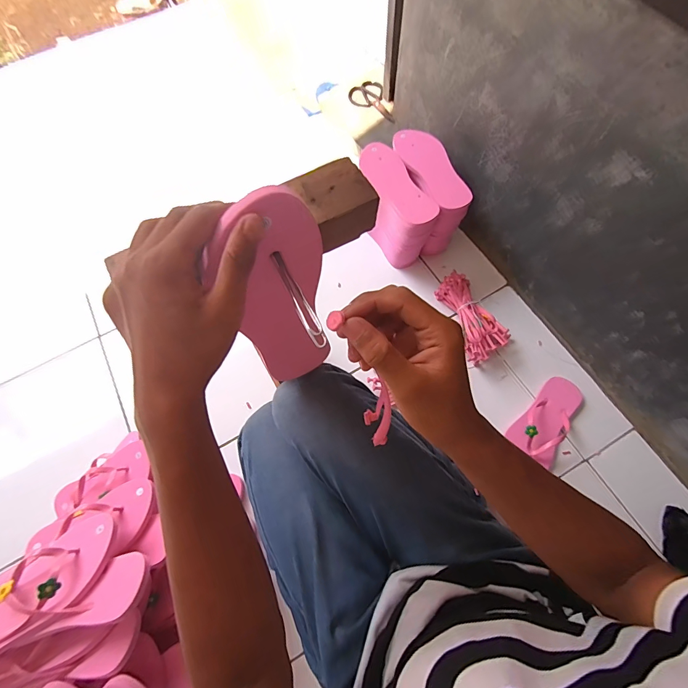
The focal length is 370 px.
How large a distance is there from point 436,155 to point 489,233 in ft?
0.703

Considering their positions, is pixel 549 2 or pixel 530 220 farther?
pixel 530 220

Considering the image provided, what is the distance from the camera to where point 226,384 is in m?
0.792

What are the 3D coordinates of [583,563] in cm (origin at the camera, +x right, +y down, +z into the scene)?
(20.4, 18.7, 31.5)

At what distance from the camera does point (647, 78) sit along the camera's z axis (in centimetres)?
47.1

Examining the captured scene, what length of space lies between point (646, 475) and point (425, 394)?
0.684 meters

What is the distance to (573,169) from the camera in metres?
0.617

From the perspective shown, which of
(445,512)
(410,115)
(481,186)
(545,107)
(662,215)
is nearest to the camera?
(445,512)

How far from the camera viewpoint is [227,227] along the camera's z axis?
235mm

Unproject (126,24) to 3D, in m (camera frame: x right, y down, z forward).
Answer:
(-1.106, -1.620, 1.883)

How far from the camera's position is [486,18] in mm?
625

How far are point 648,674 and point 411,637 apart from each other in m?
0.237

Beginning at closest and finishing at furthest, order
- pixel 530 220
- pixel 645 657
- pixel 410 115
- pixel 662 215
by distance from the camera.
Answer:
pixel 645 657
pixel 662 215
pixel 530 220
pixel 410 115

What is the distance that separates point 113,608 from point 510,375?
769 mm

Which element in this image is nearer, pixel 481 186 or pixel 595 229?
pixel 595 229

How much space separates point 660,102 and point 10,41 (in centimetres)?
275.0

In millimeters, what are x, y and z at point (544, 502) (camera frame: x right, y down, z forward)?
(158, 125, 292)

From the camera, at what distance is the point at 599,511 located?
326 mm

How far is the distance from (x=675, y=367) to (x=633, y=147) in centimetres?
35.7

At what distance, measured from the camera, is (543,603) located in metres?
0.395

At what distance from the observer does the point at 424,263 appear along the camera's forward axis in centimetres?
92.8

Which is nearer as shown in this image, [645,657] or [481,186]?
[645,657]

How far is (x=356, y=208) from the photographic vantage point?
302 mm
